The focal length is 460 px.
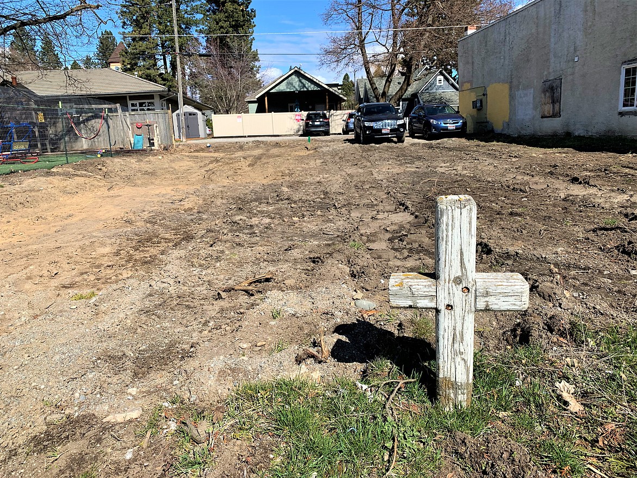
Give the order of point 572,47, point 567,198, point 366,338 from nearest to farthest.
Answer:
point 366,338, point 567,198, point 572,47

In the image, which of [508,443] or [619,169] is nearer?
[508,443]

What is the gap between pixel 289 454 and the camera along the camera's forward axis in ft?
8.58

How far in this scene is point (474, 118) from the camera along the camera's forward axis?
2680 cm

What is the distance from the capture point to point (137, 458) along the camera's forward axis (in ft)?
8.64

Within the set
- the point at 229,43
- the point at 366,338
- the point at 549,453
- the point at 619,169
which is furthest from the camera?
the point at 229,43

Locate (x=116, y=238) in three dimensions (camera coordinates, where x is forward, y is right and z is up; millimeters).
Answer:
(7342, -3201, 9)

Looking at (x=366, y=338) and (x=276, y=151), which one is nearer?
(x=366, y=338)

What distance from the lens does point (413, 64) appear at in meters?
38.1

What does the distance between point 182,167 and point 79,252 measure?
11940 mm

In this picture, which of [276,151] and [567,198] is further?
[276,151]

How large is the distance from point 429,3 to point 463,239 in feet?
124

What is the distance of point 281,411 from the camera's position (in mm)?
2904

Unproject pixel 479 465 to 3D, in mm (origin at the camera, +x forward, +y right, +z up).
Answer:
(2489, 865, -1219)

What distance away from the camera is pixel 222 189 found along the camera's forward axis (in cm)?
1219

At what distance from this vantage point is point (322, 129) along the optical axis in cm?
3522

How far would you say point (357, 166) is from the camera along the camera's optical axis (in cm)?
1507

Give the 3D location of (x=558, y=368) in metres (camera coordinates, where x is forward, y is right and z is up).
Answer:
(3.15, 1.63, -0.88)

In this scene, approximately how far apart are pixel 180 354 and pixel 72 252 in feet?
12.8

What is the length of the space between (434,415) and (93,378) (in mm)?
2440

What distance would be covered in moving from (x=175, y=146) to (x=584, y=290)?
82.0 feet

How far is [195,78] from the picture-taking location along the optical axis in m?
56.0

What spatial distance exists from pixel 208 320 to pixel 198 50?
5619 cm
